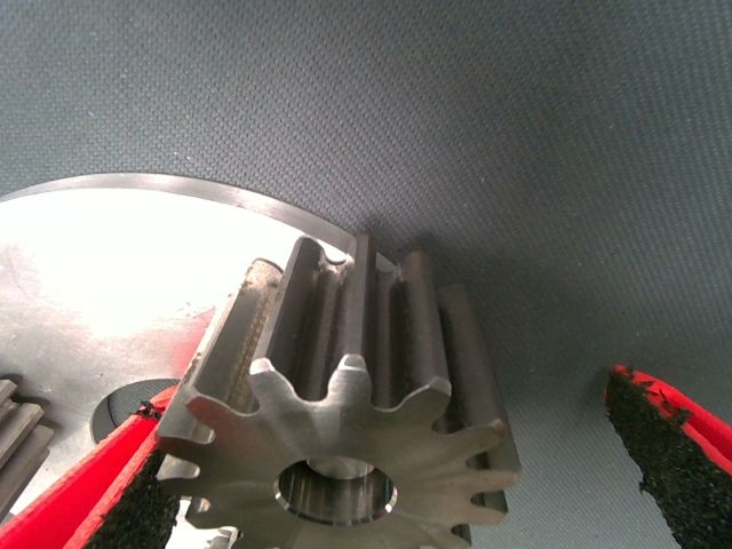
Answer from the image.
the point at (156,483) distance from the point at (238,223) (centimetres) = 4.3
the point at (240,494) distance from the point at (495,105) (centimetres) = 7.0
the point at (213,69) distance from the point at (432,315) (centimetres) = 4.9
